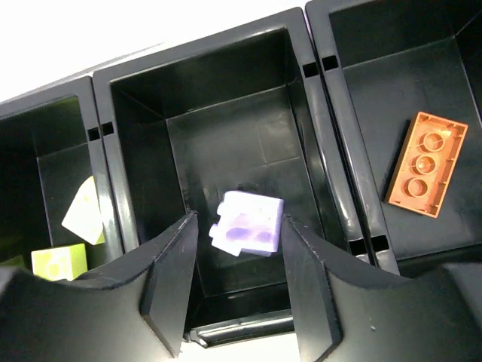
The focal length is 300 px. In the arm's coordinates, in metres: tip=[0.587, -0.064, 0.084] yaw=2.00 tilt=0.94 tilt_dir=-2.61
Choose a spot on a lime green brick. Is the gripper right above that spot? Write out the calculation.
Lime green brick: at (65, 262)
Where the gripper would land: (248, 217)
Offset right in the picture ≈ -0.139 m
Offset up in the picture ≈ -0.033 m
Picture right, in the arm's axes = (cos(yaw), sin(yaw)) = (cos(2.00), sin(2.00)) = (-0.416, 0.909)
Picture up, in the arm's axes = (-sin(yaw), cos(yaw)) = (-0.909, -0.416)
Move = offset right × picture right + offset up × picture up = -0.139 × (-0.416, 0.909) + (-0.033) × (-0.909, -0.416) = (0.088, -0.113) m
Goal = tip + move = (0.587, -0.064) + (0.088, -0.113) = (0.675, -0.177) m
Length of the move = √(0.088² + (-0.113)²) = 0.143 m
Lined up (within 0.02 m)? 0.143 ≥ 0.02, so no
